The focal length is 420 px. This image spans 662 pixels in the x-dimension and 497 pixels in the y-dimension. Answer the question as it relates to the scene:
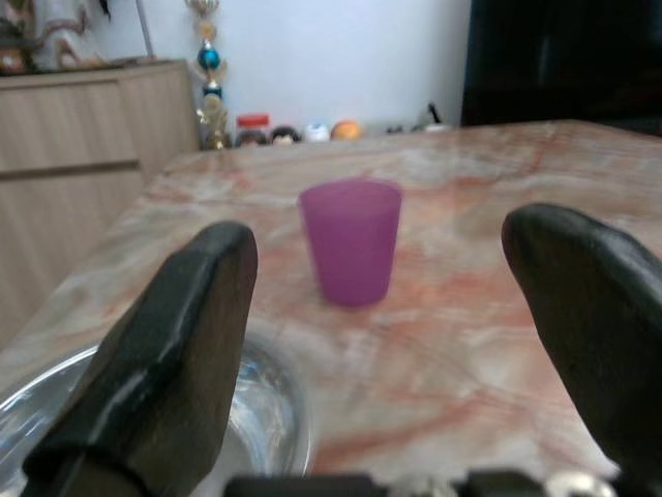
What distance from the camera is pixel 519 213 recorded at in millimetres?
96

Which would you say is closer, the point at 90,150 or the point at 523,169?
the point at 523,169

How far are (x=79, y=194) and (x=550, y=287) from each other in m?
1.021

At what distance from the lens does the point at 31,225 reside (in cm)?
92.9

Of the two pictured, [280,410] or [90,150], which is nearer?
[280,410]

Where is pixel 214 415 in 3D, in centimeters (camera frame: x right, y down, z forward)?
(-1.9, 2.9, 7.0)

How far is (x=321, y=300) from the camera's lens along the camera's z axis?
0.313 meters

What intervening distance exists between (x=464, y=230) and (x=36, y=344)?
0.370 m

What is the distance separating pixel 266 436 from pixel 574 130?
89.7 cm

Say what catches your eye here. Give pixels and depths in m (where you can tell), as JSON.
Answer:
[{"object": "bowl", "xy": [260, 413], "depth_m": 0.205}, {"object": "purple cup", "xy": [350, 240]}]

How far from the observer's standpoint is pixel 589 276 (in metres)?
0.072

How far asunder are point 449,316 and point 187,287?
25.2 cm

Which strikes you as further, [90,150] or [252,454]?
[90,150]

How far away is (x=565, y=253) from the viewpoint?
3.11 inches

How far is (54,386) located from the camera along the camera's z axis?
21.9cm

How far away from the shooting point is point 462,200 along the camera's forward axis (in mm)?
488

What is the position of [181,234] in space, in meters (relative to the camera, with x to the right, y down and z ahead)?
(-0.158, -0.012, 0.444)

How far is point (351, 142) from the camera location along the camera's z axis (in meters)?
0.830
